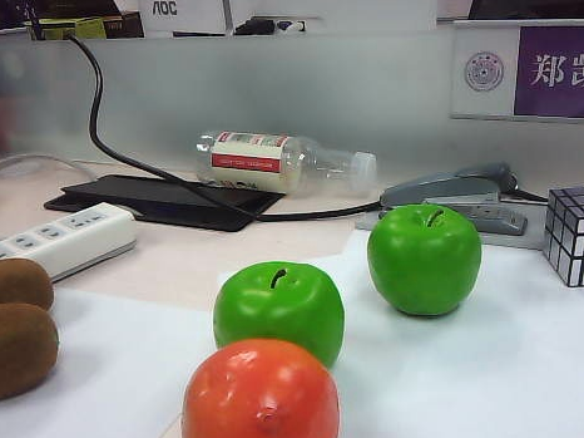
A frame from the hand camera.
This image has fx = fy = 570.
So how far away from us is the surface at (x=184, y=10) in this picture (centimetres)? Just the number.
91.2
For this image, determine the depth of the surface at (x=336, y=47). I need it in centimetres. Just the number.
60.2
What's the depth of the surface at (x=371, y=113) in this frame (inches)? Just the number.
24.2
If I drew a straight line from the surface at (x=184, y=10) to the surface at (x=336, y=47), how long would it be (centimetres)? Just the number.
40.1
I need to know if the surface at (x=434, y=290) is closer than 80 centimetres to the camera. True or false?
True
